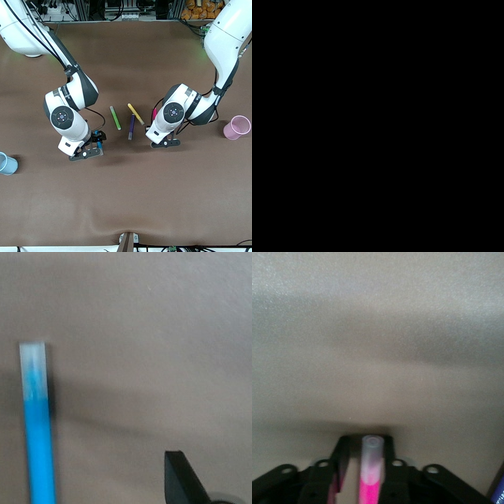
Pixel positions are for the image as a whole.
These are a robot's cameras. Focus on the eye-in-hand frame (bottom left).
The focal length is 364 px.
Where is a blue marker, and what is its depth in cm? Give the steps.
Position in the image: (40, 466)
Opposite edges: (26, 445), (52, 443)
Size in pixels = sqrt((52 - 26)**2 + (445 - 443)**2) = 26 px
Actual size ~ 1.6 cm
Distance = focal length * actual size / size in pixels = 364 * 1.6 / 26 = 22.4 cm
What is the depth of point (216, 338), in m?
0.213
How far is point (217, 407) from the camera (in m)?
0.219
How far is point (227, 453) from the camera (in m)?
0.223
